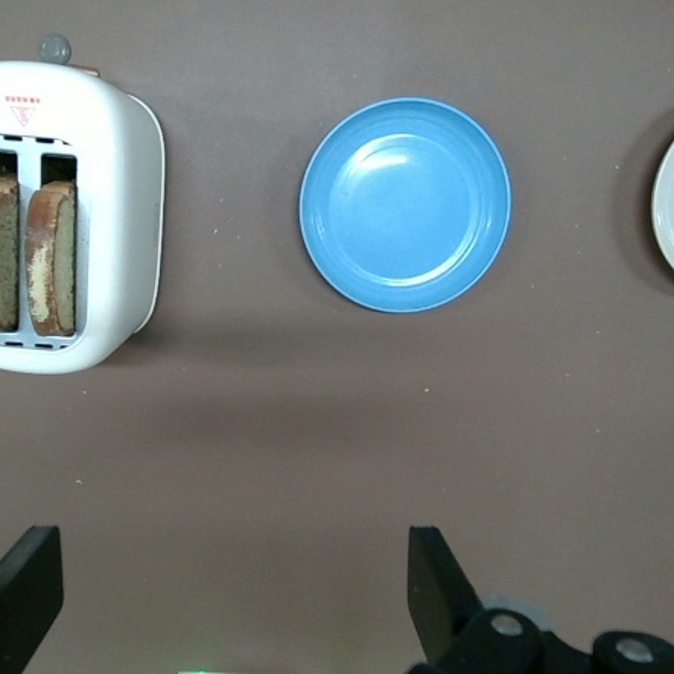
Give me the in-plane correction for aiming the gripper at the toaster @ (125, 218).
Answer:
left 9.8 centimetres and up 10.9 centimetres
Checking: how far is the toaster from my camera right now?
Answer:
about 42.6 centimetres
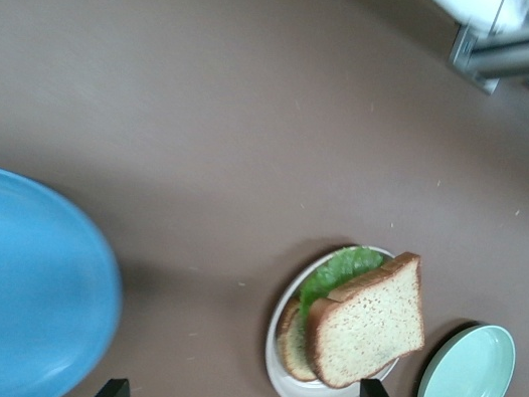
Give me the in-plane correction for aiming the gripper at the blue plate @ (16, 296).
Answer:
left 18.3 centimetres and up 0.7 centimetres
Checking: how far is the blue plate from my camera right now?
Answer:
about 29.4 centimetres
